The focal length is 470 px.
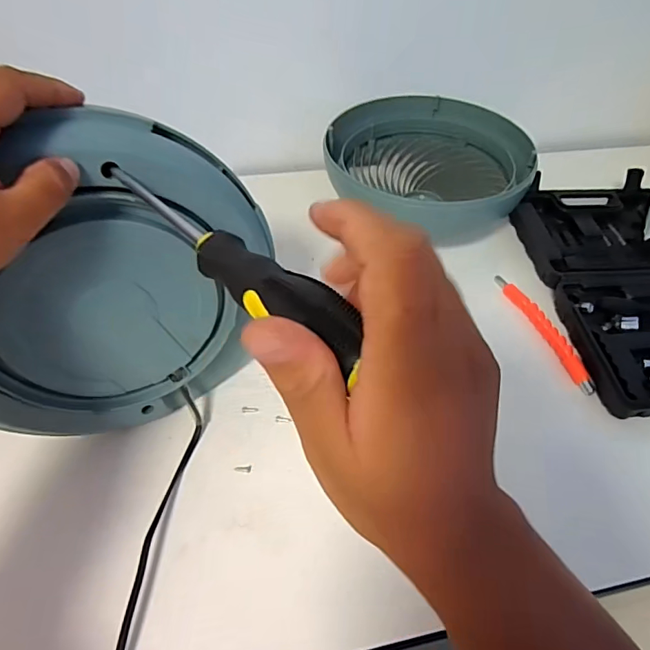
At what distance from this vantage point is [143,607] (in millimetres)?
322

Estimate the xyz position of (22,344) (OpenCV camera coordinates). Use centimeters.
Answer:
(-18.8, 1.5, 31.7)

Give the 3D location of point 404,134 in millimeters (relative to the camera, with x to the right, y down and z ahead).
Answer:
(118, -265, 676)

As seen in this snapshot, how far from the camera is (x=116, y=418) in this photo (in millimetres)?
378

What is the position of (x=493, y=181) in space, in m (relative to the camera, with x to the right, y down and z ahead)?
(0.230, -0.188, 0.618)

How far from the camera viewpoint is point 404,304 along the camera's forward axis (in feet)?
0.424

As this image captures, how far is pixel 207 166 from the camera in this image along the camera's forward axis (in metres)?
0.325

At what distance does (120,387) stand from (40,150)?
172 mm

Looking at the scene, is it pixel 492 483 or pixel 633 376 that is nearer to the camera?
pixel 492 483

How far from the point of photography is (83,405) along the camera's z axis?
359 mm

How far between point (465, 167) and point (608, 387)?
0.371 m

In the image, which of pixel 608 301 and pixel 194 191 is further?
pixel 608 301

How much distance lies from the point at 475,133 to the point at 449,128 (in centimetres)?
4.0

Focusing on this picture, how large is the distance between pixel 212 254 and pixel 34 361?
19.3 centimetres

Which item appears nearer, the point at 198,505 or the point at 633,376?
the point at 198,505

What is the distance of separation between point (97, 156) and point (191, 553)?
27.4cm

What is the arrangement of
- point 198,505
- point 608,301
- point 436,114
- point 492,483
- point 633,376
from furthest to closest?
point 436,114, point 608,301, point 633,376, point 198,505, point 492,483

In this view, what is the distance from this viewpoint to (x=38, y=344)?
323 mm

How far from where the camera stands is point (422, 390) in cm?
13.3

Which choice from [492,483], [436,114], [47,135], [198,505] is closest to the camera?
[492,483]

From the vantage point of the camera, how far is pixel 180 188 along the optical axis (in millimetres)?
315

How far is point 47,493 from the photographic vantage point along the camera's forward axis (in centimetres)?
39.8

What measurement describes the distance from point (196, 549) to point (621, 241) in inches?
22.96
